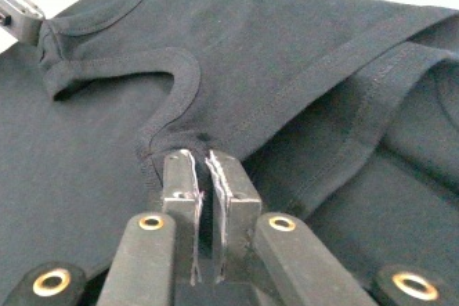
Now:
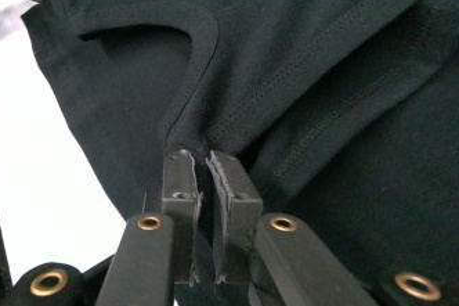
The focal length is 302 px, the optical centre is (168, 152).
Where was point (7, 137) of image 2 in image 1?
out of view
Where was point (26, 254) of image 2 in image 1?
out of view
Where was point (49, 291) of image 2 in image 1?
on the gripper
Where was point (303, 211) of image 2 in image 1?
out of view
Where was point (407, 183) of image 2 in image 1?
out of view
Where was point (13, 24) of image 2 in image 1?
out of view
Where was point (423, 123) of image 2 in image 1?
out of view
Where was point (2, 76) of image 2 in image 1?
out of view
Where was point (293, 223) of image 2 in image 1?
on the gripper
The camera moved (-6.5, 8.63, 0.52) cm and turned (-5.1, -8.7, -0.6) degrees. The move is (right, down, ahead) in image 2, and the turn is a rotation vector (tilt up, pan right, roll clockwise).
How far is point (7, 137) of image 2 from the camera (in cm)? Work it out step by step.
Match in image 1: out of view, so can't triangulate
Depth ≈ 23.0 cm
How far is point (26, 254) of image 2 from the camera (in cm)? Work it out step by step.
Match in image 1: out of view, so can't triangulate
Depth ≈ 17.3 cm
